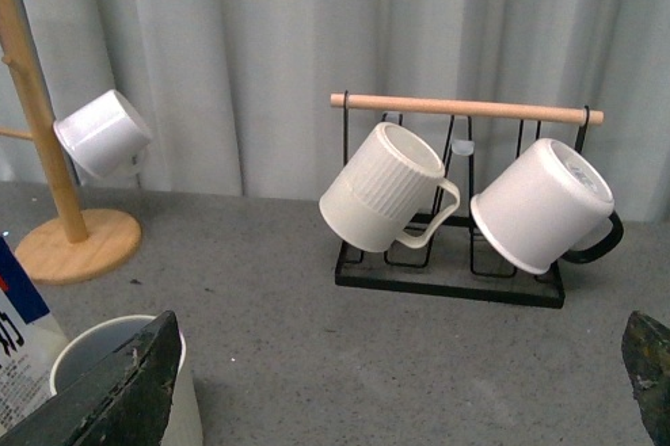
Operator: Looking at the gripper, is the cup near (392,176) off to its left or its right? Reply in plain English.
Robot: Confirmed: right.
Operator: Give the along-axis distance from the fingertip plane to the cup near (392,176). I need it in cm. Reply in plain English.
Robot: It's 33.2 centimetres.
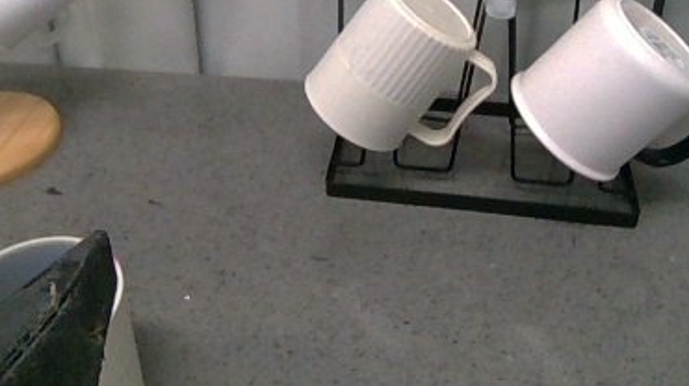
Operator: Looking at the gripper, is the cup near (405,47) off to its left or its right? Reply in plain English.
Robot: Confirmed: right.
Operator: Give the along-axis distance from the fingertip plane to the cup near (405,47). I need it in cm. Reply in plain English.
Robot: It's 33.2 centimetres.
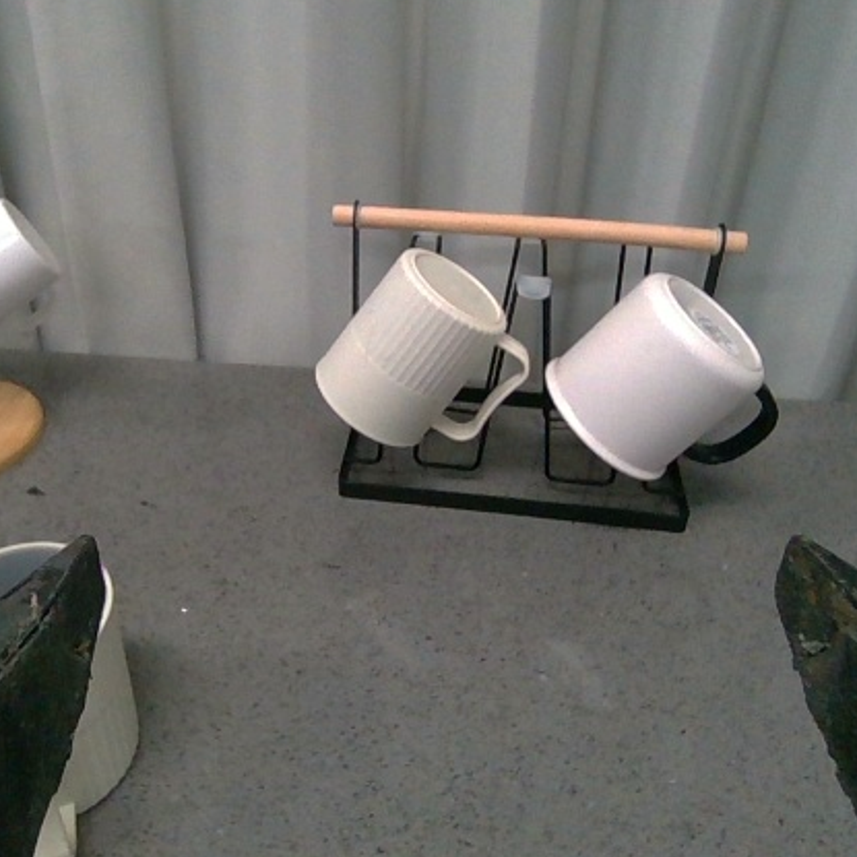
Operator: Looking at the gripper, is the cup near (430,323) off to its left or its right? Reply in plain English.
Robot: Confirmed: right.
Operator: Give the along-axis distance from the fingertip plane to the cup near (430,323). I need it in cm. Reply in plain English.
Robot: It's 33.2 centimetres.
